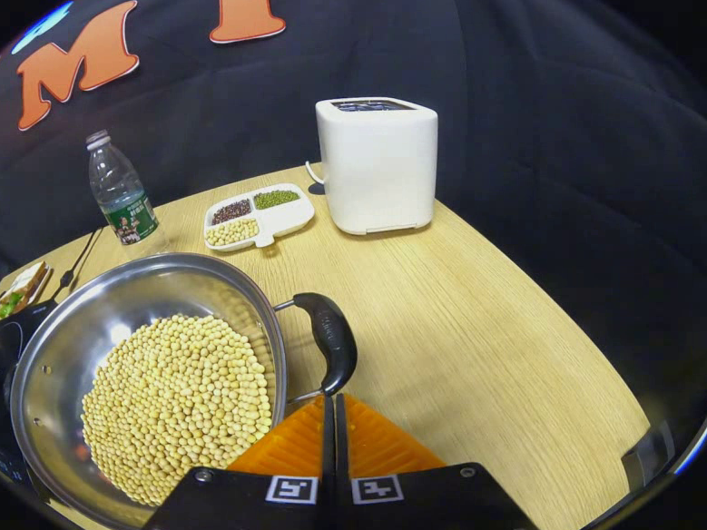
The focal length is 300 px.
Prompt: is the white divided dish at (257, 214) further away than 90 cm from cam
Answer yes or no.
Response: No.

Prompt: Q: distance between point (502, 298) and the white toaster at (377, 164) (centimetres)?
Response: Approximately 18.7 cm.

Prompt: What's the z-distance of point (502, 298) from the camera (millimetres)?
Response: Approximately 246 mm.

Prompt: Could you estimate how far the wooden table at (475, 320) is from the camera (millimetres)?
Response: Approximately 229 mm.

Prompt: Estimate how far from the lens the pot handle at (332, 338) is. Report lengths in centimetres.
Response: Approximately 15.5 cm.

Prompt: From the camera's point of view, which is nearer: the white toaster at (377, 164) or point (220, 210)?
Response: The white toaster at (377, 164).

